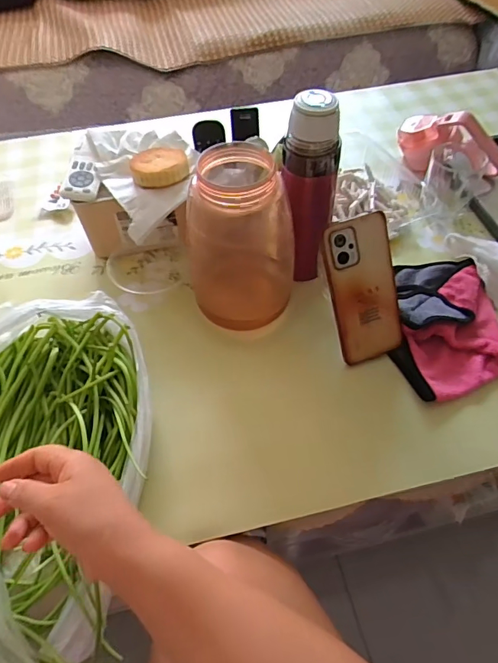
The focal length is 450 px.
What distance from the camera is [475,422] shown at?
487 millimetres

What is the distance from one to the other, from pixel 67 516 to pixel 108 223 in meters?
0.396

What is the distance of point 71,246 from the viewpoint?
0.670m

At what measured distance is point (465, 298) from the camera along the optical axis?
22.04 inches

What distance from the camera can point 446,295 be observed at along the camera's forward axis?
57.0 centimetres

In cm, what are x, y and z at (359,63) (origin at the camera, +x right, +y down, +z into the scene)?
(32.9, -80.0, 133.7)

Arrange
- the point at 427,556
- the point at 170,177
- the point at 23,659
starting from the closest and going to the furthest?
1. the point at 23,659
2. the point at 170,177
3. the point at 427,556

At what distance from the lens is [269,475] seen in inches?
18.94

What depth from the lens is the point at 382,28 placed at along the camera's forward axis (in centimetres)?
128.7

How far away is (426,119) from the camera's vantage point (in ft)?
2.333

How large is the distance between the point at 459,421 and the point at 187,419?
0.998 feet

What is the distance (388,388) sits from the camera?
0.508 meters

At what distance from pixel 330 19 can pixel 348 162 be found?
31.25 inches

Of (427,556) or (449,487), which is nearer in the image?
(449,487)

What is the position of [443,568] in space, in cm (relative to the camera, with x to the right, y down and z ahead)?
(51.9, 63.2, 119.3)

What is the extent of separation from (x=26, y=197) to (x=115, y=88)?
662 mm

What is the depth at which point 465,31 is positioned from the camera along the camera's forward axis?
1365 millimetres

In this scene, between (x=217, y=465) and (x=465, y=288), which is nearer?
(x=217, y=465)

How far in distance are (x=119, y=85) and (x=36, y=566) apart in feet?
4.001

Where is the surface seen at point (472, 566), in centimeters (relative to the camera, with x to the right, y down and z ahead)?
(56.8, 59.9, 114.0)

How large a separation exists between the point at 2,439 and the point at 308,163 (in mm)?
436

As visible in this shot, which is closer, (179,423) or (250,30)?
(179,423)

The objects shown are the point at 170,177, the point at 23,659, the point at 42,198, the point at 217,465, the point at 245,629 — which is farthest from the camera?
the point at 42,198
